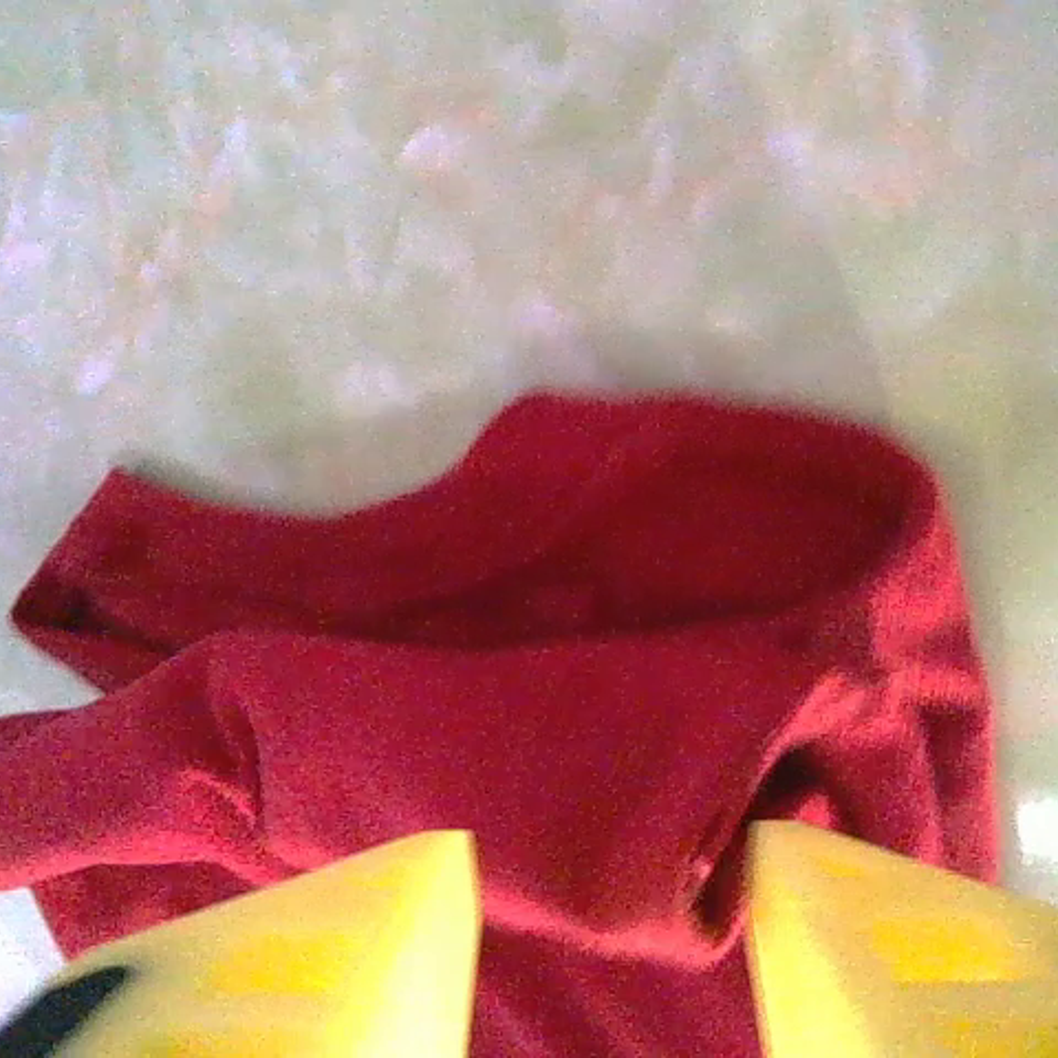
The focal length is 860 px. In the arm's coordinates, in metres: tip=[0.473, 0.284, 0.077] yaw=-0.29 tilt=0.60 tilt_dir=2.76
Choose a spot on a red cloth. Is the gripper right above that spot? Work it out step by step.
Red cloth: pixel (666, 622)
Going straight down, the gripper lands at: (713, 754)
Error right in the image ≈ -0.020 m
Error up in the image ≈ 0.002 m
Image right, in the arm's axes = (cos(yaw), sin(yaw)) = (cos(-0.29), sin(-0.29)) = (0.958, -0.286)
Image up, in the arm's axes = (-sin(yaw), cos(yaw)) = (0.286, 0.958)
Move = error right × image right + error up × image up = -0.020 × (0.958, -0.286) + 0.002 × (0.286, 0.958) = (-0.019, 0.008) m
Goal = tip + move = (0.473, 0.284) + (-0.019, 0.008) = (0.454, 0.292) m
Length of the move = √((-0.019)² + 0.008²) = 0.021 m
Lined up (within 0.02 m)? 0.021 ≥ 0.02, so no
